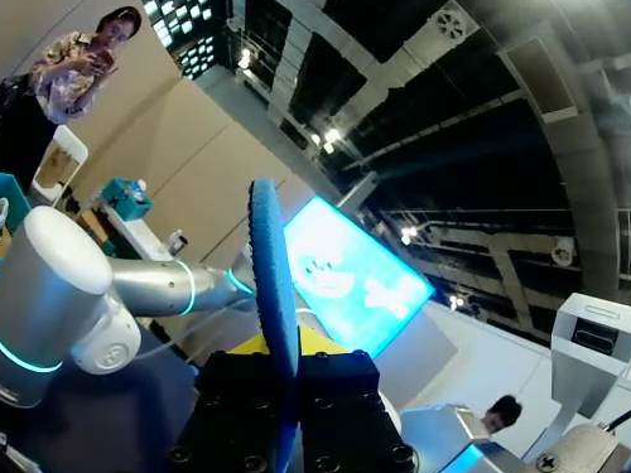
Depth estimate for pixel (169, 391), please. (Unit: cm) I'd say 68 cm.
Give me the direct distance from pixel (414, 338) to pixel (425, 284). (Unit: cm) About 111 cm, straight-line.
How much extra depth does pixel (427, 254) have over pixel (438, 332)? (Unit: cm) Close to 581 cm.
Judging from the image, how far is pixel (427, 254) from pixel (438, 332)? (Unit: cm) That's roughly 630 cm.
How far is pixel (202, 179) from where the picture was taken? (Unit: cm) Its depth is about 212 cm.
